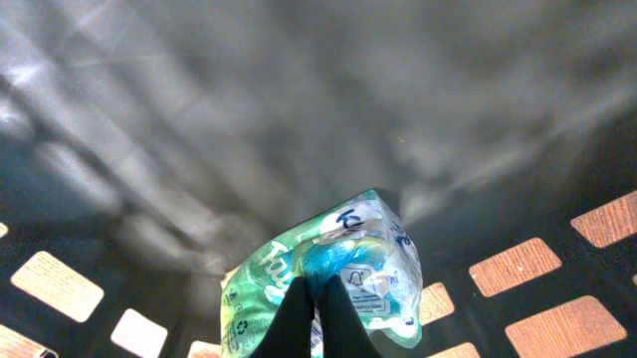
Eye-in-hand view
The real-world distance between the spot at pixel (113, 213) and the spot at pixel (34, 82) is approximately 4.9 centimeters.
Given the spot at pixel (300, 99) and the spot at pixel (232, 264), the farther one from the lens is the spot at pixel (232, 264).
Measured from the camera, the farther of the spot at pixel (401, 28) and the spot at pixel (113, 213) is the spot at pixel (113, 213).
The spot at pixel (97, 228) appears at a camera distance of 11.9 centimeters.
The camera sees the spot at pixel (622, 52) at a depth of 9.8 centimeters.
The segment joining the spot at pixel (622, 52) and the spot at pixel (97, 228) has a length of 18.6 centimeters.
